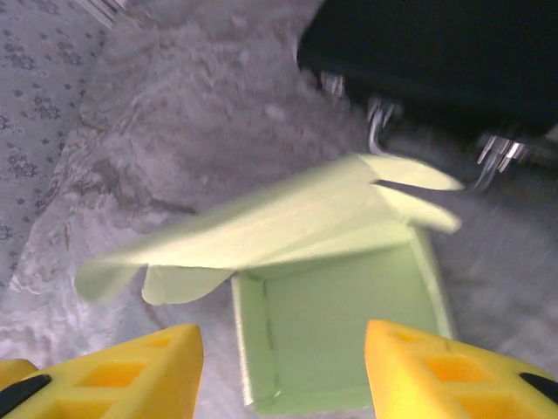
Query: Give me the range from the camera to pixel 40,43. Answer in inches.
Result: Looks like 23.7 inches.
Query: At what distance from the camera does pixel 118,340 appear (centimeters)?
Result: About 39.6 centimeters from the camera.
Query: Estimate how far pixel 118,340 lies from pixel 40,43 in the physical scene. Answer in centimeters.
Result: About 54.9 centimeters apart.
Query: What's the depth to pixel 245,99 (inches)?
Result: It's roughly 16.3 inches from the lens.
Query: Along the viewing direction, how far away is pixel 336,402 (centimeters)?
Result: 26.4 centimeters or so.
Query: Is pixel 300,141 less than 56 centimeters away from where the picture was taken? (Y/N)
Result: Y.
